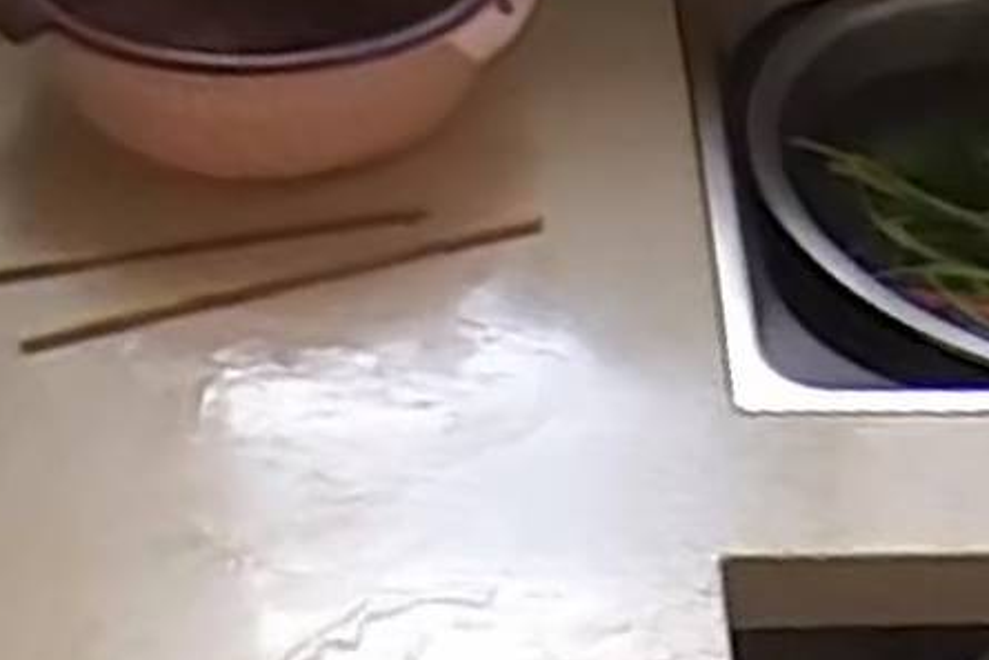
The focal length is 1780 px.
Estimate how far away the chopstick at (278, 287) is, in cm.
79.9
